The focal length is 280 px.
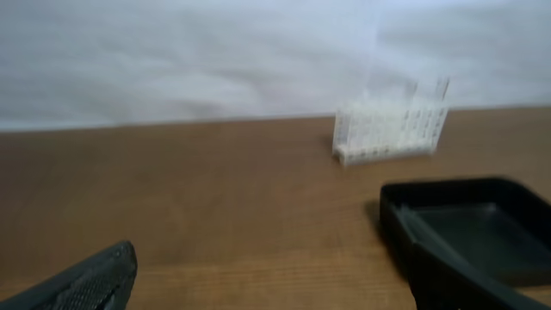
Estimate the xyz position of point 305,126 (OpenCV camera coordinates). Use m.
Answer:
(0.074, -0.063, 0.596)

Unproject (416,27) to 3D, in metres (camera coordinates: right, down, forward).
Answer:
(0.299, -0.262, 0.567)

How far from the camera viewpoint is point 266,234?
33.4 centimetres

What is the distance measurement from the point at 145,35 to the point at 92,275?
0.559 meters

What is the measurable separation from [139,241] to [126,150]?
0.246m

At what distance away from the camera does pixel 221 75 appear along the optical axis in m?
0.583

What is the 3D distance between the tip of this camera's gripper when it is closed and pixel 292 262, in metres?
0.219

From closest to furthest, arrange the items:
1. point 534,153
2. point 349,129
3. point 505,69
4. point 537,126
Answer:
point 349,129
point 534,153
point 537,126
point 505,69

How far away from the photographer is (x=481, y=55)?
2.003 feet

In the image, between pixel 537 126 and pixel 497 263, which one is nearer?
pixel 497 263

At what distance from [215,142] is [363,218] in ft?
1.011

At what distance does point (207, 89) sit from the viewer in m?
0.595

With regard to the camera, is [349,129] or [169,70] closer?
[349,129]

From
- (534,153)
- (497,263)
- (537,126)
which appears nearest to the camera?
(497,263)

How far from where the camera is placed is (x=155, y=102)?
1.967 ft

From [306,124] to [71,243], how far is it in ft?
1.488

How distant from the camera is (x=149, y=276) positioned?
11.29 inches

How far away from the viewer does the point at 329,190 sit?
406mm

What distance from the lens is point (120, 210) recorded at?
1.229ft

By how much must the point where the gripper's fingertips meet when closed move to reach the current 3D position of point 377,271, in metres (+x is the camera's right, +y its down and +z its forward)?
(0.111, 0.085, 0.192)

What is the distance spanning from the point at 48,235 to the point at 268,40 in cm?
47.5

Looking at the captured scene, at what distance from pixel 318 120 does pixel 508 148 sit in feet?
1.171

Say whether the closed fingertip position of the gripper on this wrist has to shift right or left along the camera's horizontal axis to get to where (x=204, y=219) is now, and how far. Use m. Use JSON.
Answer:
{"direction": "left", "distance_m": 0.085}

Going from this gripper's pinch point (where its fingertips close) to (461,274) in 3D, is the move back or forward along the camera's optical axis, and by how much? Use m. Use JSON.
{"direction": "back", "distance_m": 0.024}

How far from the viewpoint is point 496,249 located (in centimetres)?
31.1

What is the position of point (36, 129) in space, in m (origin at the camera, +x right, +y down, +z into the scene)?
(-0.509, -0.057, 0.600)
